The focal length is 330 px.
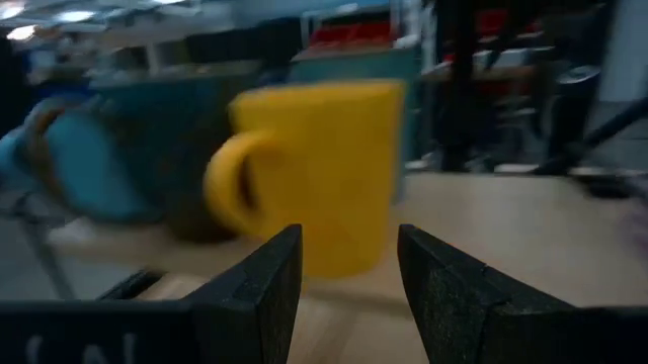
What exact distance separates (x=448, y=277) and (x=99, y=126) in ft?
0.67

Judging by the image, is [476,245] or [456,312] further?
[476,245]

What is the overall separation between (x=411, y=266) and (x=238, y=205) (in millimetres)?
83

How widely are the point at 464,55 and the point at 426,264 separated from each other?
23.12 inches

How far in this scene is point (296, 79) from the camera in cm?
24.3

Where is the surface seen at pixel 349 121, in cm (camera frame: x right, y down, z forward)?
(1.1, -2.8, 14.6)

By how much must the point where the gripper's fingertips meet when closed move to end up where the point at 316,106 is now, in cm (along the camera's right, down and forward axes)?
(-1.4, -5.3, 3.2)

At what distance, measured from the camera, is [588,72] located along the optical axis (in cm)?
137.0

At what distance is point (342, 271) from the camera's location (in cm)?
18.4

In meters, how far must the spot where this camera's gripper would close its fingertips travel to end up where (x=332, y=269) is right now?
0.08

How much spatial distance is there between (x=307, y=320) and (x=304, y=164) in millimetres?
244

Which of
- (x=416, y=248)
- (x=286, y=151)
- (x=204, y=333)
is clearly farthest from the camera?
(x=286, y=151)

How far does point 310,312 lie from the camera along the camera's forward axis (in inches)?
14.01

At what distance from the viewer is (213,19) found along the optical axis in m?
4.37

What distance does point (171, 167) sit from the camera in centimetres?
19.0

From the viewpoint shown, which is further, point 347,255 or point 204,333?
point 347,255

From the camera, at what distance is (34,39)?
3.93 meters

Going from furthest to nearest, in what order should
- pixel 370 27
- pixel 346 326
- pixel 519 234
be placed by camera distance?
pixel 370 27, pixel 346 326, pixel 519 234

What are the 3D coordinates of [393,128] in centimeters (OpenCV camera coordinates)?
(3.4, -2.8, 16.6)

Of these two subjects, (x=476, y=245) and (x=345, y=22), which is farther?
(x=345, y=22)

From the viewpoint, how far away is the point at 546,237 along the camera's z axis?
0.683 feet

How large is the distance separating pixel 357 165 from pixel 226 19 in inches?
194.05

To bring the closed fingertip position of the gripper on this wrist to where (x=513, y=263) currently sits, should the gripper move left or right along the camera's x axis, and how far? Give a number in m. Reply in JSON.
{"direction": "right", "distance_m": 0.097}

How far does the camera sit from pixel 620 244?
19.5 cm

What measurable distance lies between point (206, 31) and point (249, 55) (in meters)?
0.70

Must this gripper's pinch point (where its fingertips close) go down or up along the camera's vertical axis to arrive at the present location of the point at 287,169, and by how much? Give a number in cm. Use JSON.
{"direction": "up", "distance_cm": 2.7}

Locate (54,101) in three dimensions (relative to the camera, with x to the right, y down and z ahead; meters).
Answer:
(-0.134, -0.041, 0.160)
